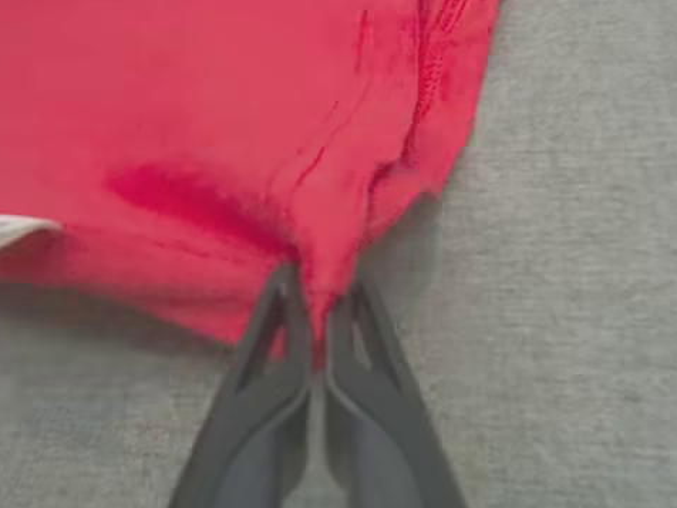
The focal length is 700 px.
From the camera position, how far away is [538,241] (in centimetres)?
14.3

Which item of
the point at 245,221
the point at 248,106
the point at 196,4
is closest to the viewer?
the point at 245,221

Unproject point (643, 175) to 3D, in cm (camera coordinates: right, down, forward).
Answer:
(6.4, -1.7, 15.0)

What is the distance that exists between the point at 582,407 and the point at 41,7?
0.186m

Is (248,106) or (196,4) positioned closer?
(248,106)

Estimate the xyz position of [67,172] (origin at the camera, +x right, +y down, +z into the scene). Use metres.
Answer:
(-0.065, -0.019, 0.163)

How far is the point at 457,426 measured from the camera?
0.123 meters

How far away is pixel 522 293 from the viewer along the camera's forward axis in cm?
13.7

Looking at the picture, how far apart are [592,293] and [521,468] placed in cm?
3.7

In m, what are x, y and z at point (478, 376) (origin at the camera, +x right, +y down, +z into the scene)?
(0.025, 0.022, 0.128)

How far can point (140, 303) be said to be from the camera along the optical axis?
143mm

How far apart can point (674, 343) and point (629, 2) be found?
10.5 cm

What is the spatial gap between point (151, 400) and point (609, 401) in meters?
0.083

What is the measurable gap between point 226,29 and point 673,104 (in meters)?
0.114

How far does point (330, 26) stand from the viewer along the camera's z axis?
0.184m

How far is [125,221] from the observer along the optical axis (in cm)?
15.0

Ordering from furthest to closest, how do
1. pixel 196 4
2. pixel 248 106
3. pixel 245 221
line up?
pixel 196 4, pixel 248 106, pixel 245 221

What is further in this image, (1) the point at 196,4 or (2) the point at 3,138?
(1) the point at 196,4

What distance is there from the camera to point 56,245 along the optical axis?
0.472 ft

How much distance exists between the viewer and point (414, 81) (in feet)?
0.540

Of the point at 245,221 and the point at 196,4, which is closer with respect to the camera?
the point at 245,221

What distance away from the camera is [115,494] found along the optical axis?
0.125 meters

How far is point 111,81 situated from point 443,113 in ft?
0.289
